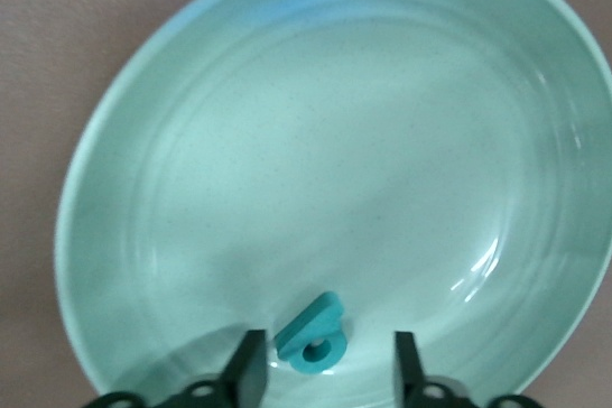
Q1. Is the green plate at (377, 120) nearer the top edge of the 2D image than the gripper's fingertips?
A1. yes

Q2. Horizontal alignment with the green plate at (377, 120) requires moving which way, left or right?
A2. right

